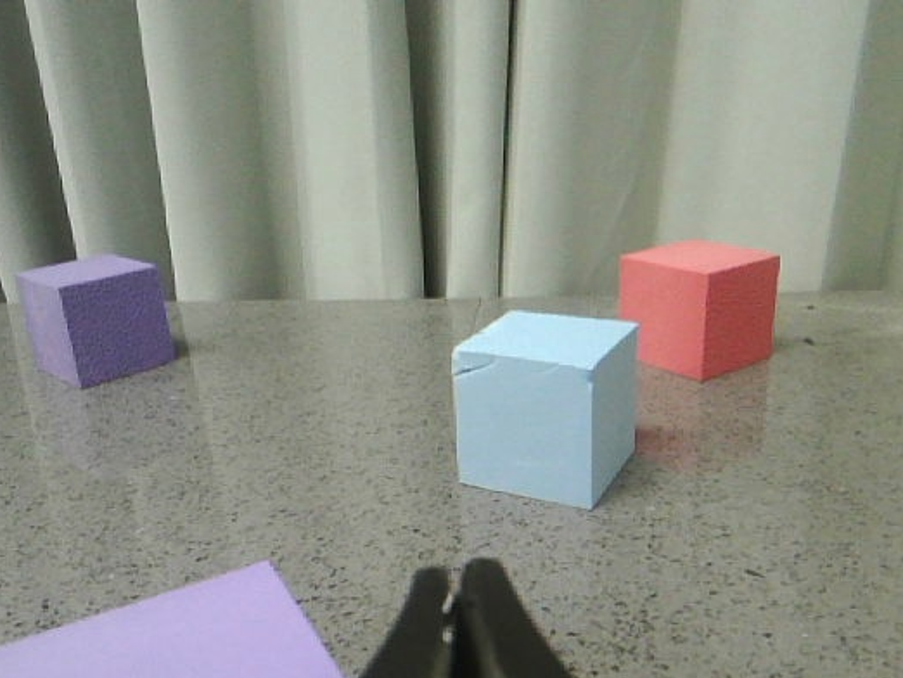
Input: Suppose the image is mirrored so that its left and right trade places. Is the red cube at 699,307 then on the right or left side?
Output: Left.
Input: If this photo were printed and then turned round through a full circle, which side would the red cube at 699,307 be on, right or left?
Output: Right.
